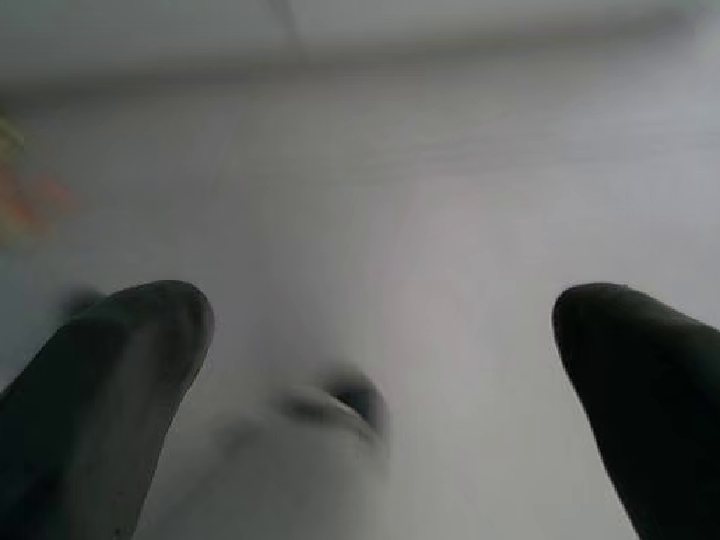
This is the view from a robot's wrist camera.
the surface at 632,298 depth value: 9.0 cm
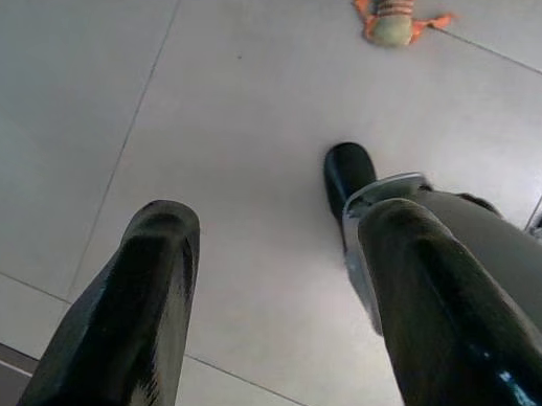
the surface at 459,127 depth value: 60.0 cm
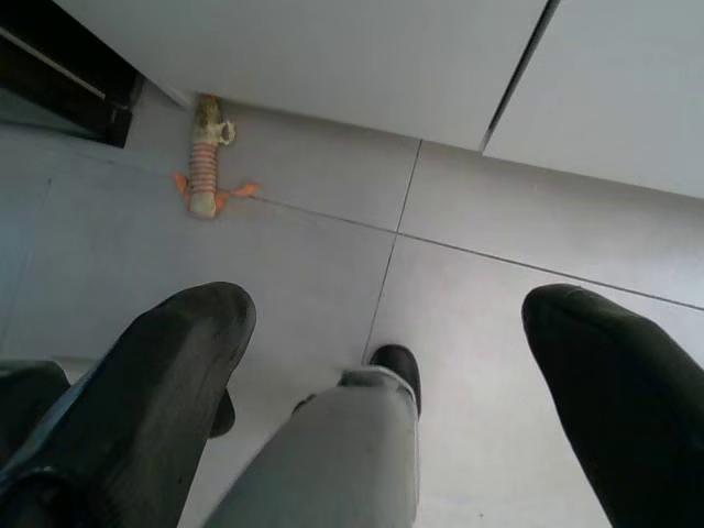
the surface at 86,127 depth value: 62.3 cm
